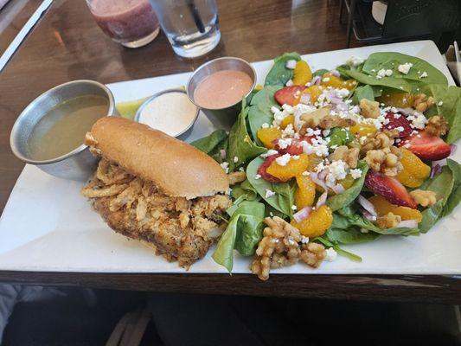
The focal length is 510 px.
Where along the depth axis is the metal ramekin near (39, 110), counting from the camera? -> about 46.3 cm
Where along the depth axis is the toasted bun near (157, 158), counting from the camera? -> about 38.3 cm
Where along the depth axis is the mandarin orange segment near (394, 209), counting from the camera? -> about 35.8 cm
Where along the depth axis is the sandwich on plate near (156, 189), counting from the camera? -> about 39.5 cm
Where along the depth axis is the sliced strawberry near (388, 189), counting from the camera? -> about 35.7 cm
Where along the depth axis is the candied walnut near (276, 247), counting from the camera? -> about 35.1 cm
